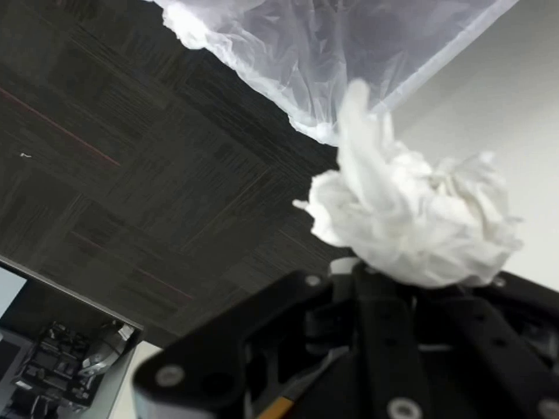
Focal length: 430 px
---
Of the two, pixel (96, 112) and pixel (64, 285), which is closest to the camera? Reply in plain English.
It looks like pixel (96, 112) is nearer.
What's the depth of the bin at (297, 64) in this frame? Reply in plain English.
Roughly 0.60 metres.
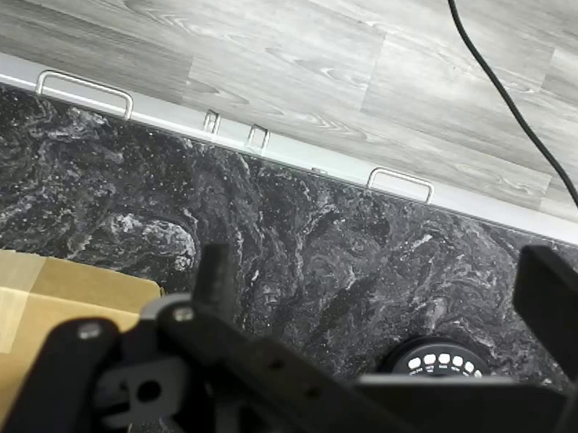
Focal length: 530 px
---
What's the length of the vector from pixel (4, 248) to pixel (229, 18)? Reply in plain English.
Around 0.98 metres.
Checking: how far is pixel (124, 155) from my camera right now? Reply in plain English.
0.53 metres from the camera.
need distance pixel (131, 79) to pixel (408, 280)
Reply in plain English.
Just about 0.95 metres.
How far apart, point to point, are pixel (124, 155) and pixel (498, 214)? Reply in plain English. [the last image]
approx 0.48 metres
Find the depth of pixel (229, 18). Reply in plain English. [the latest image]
Somewhere near 1.33 metres.
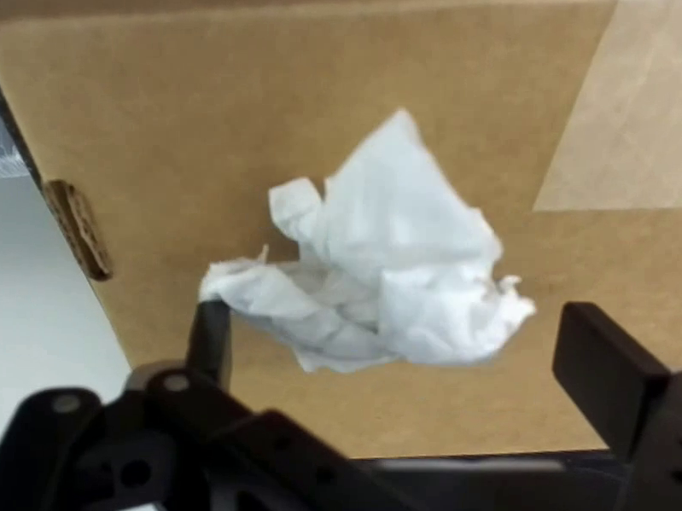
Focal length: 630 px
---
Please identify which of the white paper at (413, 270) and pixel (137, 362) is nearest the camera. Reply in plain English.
The white paper at (413, 270) is in front.
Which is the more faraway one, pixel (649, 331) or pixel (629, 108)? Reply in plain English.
Pixel (649, 331), it's more distant.
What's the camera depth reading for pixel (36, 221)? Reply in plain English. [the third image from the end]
1.91 metres.
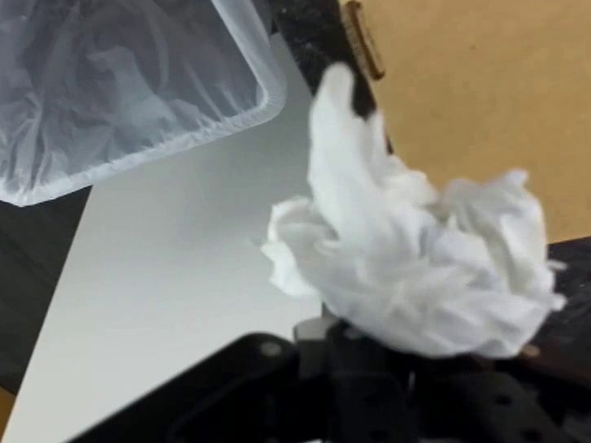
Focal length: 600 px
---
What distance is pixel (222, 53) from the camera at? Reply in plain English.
0.62 metres from the camera.
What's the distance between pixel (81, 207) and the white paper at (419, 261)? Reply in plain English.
Around 1.81 metres.
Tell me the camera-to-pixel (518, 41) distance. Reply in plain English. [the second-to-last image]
The camera is 0.13 metres from pixel (518, 41).
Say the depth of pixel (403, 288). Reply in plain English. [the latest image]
It's 0.12 metres away.
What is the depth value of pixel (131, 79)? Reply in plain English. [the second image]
About 1.31 metres.
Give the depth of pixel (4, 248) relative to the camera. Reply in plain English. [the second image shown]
0.52 metres from the camera.
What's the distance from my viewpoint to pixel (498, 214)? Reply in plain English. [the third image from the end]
It's 0.70 metres away.
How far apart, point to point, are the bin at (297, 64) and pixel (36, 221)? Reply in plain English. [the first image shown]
About 1.71 metres apart.
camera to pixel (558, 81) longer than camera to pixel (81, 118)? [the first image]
No.
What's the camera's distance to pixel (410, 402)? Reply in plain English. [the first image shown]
The camera is 0.07 metres from pixel (410, 402).
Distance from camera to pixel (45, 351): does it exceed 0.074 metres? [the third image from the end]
Yes.
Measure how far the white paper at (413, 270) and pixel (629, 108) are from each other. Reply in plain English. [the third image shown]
Roughly 0.06 metres.
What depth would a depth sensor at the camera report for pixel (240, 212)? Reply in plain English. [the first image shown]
Close to 1.76 metres.
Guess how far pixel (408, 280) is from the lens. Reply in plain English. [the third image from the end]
0.66 metres, roughly.
